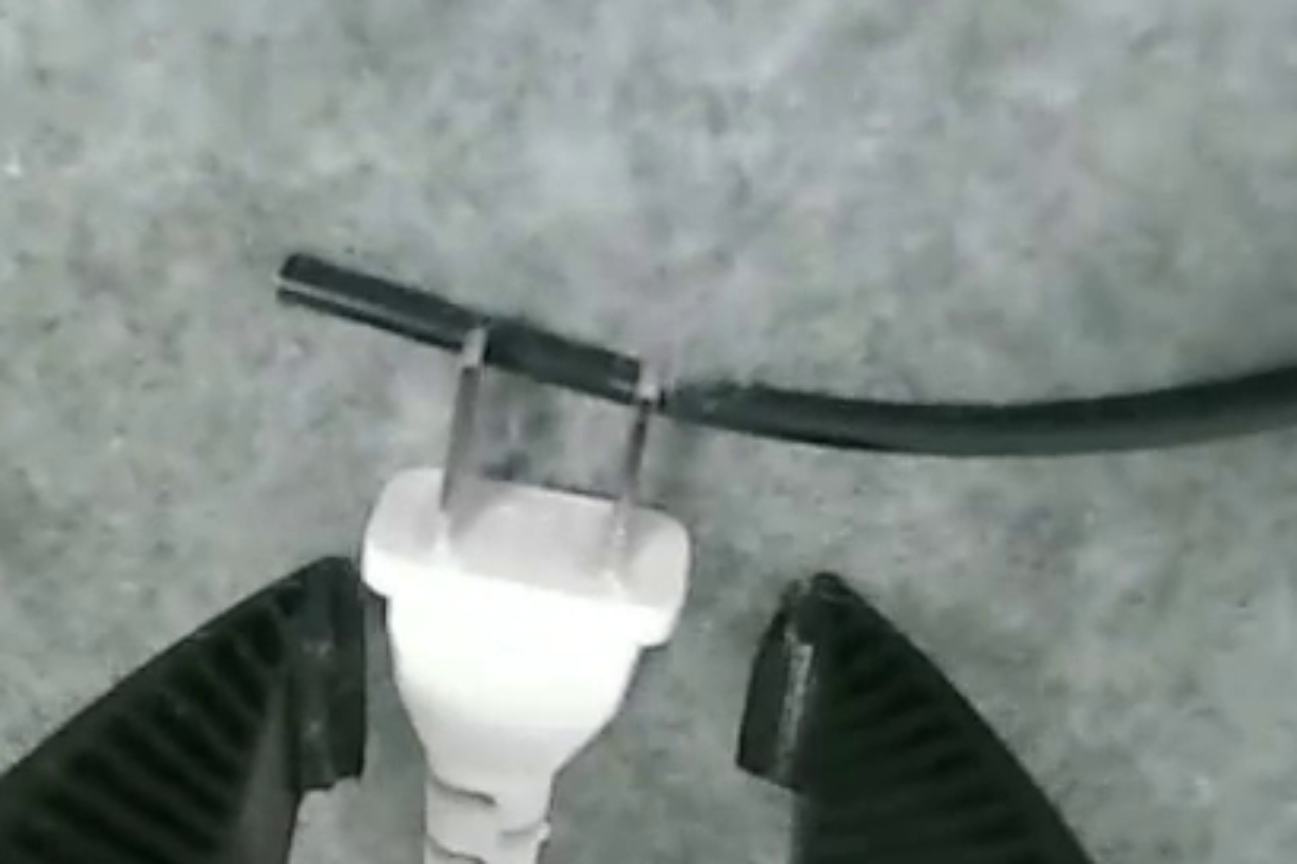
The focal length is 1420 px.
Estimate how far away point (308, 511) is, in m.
0.121
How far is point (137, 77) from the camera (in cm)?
10.5
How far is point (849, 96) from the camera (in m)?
0.103
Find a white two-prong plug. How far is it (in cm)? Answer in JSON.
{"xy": [529, 593], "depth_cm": 10.7}
